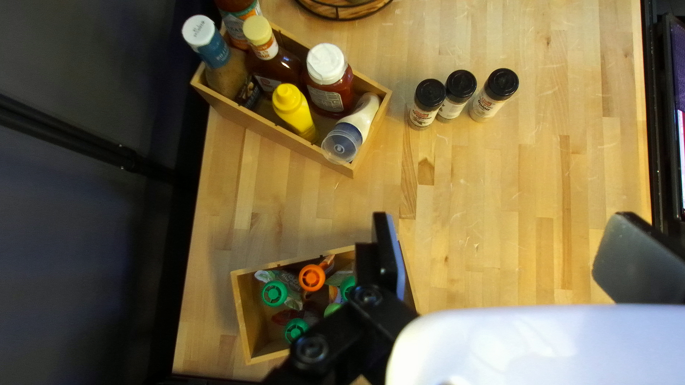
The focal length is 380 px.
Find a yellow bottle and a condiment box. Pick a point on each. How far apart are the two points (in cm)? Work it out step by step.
Yellow bottle: at (291, 107), depth ~ 52.2 cm
Condiment box: at (260, 121), depth ~ 57.2 cm
Difference in the image plane ~ 5.4 cm
Depth difference = 57.2 - 52.2 = 5.0 cm
Distance = sqrt(difference in the image plane**2 + depth difference**2) = sqrt(5.4**2 + 5.0**2) = 7.4 cm
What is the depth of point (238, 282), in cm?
52.1
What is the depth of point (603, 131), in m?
0.64
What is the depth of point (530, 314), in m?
0.08
